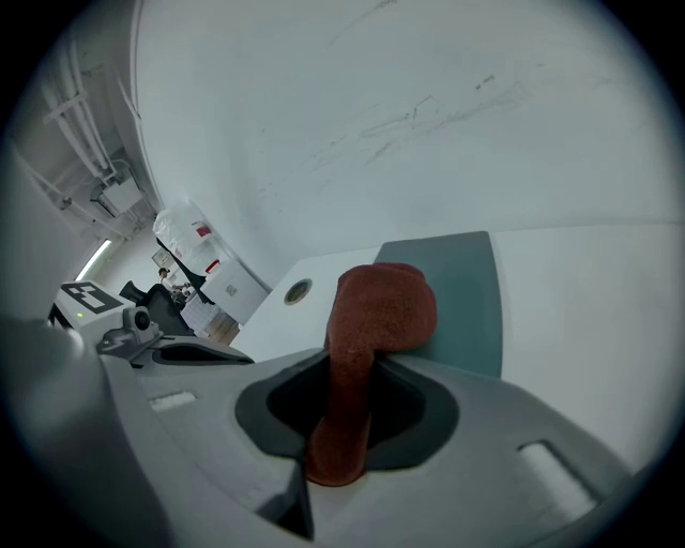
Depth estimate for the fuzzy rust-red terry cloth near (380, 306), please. 0.103 metres
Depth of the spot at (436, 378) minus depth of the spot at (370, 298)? -0.045 metres
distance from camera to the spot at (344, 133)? 0.192 metres
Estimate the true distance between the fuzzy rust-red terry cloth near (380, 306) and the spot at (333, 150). 0.246 metres
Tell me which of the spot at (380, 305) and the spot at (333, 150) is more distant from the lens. the spot at (333, 150)
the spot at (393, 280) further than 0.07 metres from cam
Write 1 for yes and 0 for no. 1
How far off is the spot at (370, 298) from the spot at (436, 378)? 0.061 metres
